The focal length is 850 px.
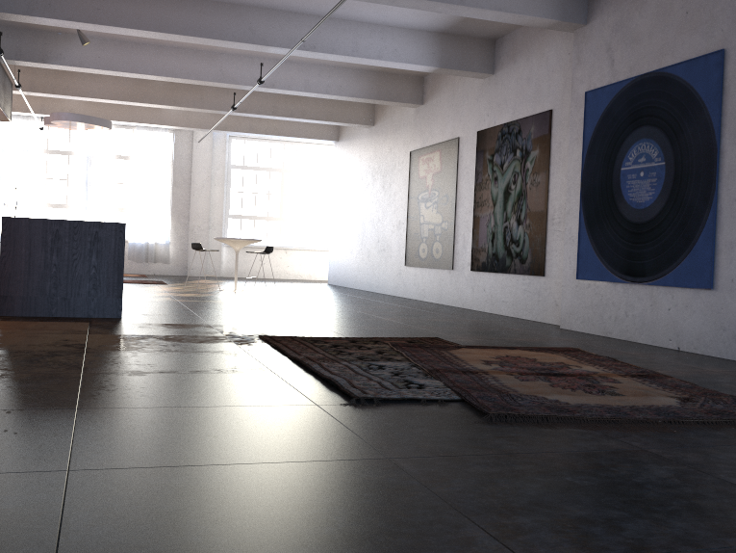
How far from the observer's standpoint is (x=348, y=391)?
4.50 m

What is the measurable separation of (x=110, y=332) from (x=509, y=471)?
498 cm

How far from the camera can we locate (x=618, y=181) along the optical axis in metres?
8.82

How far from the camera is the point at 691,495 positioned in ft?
9.15

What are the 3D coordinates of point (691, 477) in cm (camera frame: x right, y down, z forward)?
(116, 72, 304)

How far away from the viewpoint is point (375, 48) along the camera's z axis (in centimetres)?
1181

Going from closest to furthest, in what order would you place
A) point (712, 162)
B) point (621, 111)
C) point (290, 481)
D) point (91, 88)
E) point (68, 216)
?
1. point (290, 481)
2. point (712, 162)
3. point (621, 111)
4. point (91, 88)
5. point (68, 216)

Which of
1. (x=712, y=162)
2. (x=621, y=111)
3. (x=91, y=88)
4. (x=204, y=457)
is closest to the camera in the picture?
(x=204, y=457)

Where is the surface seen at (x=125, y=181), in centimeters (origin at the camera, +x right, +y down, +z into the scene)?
(-618, -242, 2196)

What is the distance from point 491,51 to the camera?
1233 cm

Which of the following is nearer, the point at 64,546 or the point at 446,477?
the point at 64,546

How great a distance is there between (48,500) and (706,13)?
7.13 m

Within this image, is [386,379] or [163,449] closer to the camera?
[163,449]

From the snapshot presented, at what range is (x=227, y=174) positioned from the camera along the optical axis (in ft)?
75.0

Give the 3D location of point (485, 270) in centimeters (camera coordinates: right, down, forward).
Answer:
(172, -9, 1240)

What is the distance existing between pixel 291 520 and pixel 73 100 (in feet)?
59.6

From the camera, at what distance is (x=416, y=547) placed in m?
2.20

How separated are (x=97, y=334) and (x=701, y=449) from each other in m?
5.04

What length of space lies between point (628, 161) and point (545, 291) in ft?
8.23

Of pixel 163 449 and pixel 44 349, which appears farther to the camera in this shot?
pixel 44 349

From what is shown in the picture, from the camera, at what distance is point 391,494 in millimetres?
2678

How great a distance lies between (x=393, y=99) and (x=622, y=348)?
8360 millimetres

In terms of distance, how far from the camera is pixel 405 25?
38.7 feet
